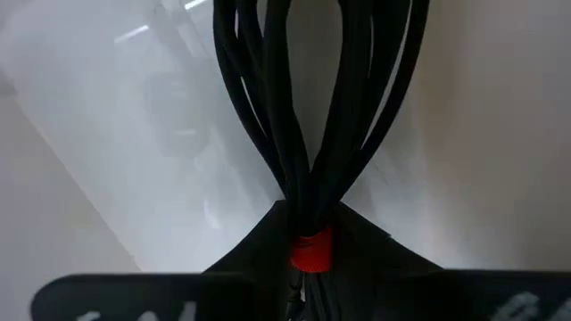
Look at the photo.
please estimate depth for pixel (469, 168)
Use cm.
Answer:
11.0 centimetres.
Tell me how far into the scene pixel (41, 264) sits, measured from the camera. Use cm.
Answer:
13.0 centimetres.
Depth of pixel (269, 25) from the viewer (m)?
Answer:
0.075 metres.
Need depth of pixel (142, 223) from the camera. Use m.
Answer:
0.120 metres.
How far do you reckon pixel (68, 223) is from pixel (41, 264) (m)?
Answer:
0.030 metres.
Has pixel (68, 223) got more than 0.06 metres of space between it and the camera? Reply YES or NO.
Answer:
YES.
